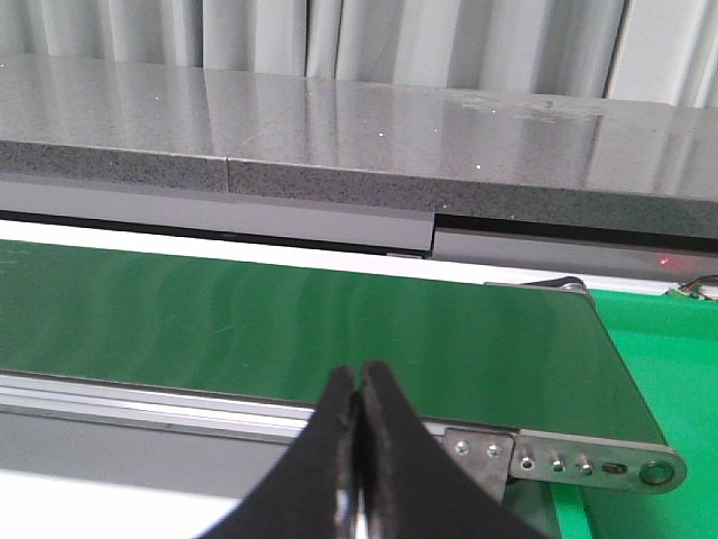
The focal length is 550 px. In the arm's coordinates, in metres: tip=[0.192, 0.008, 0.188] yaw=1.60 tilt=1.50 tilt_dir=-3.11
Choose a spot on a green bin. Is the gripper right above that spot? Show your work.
Green bin: at (674, 348)
Where the gripper would land: below the picture
Offset right in the picture ≈ 0.265 m
Offset up in the picture ≈ 0.304 m
Picture right, in the arm's axes = (cos(yaw), sin(yaw)) = (cos(1.60), sin(1.60)) = (-0.029, 1.000)
Picture up, in the arm's axes = (-sin(yaw), cos(yaw)) = (-1.000, -0.029)
Move = offset right · picture right + offset up · picture up = 0.265 · (-0.029, 1.000) + 0.304 · (-1.000, -0.029) = (-0.312, 0.256) m
Goal = tip + move = (0.192, 0.008) + (-0.312, 0.256) = (-0.120, 0.264) m
Distance to move = √((-0.312)² + 0.256²) = 0.404 m
Lined up (within 0.02 m)? 0.404 ≥ 0.02, so no
